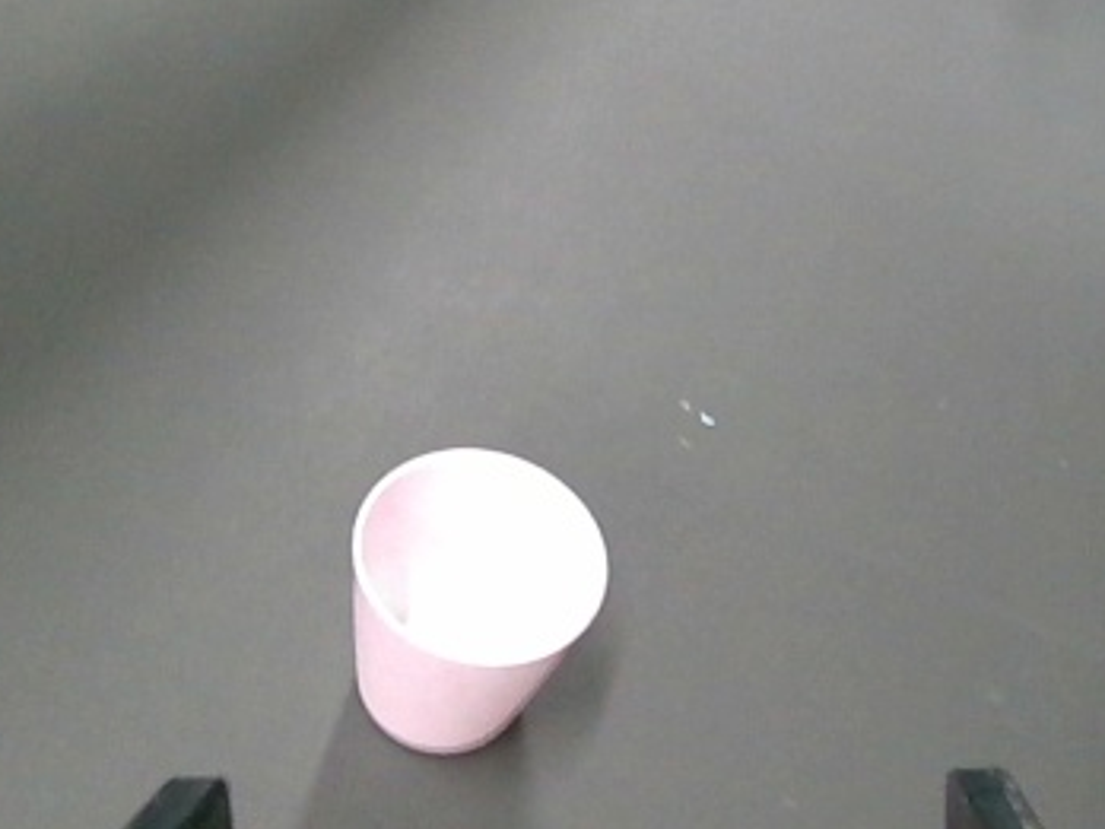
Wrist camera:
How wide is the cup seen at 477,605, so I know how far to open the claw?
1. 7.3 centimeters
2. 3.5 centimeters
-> 1
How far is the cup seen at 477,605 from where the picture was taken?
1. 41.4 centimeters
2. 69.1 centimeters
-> 1
